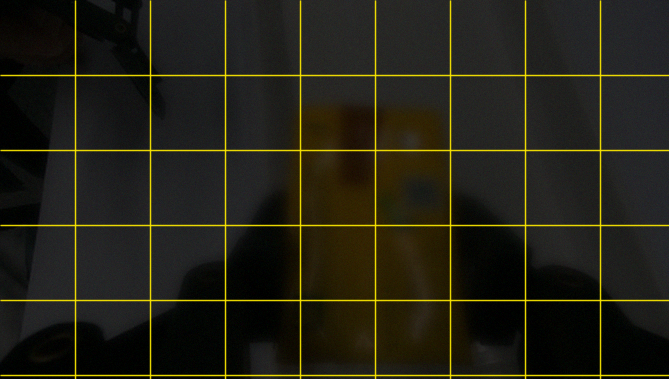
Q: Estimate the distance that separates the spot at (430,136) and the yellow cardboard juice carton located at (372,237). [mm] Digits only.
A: 32
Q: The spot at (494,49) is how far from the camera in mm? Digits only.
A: 272
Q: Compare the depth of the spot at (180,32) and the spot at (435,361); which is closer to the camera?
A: spot at (435,361)
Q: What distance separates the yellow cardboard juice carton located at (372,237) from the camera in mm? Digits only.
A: 82
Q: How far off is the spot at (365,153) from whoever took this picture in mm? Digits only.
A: 89
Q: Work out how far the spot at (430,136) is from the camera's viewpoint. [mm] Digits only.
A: 92
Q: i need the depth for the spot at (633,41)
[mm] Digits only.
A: 273
